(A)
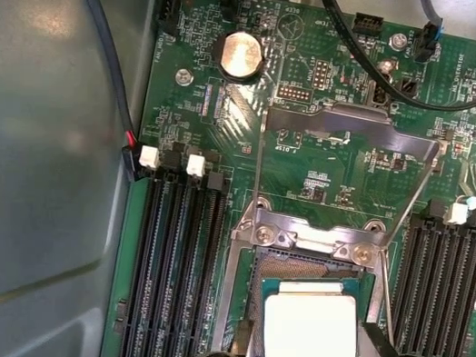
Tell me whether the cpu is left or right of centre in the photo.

right

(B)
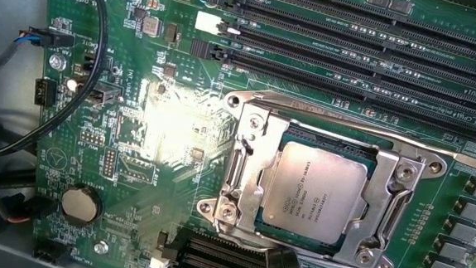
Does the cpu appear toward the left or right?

right

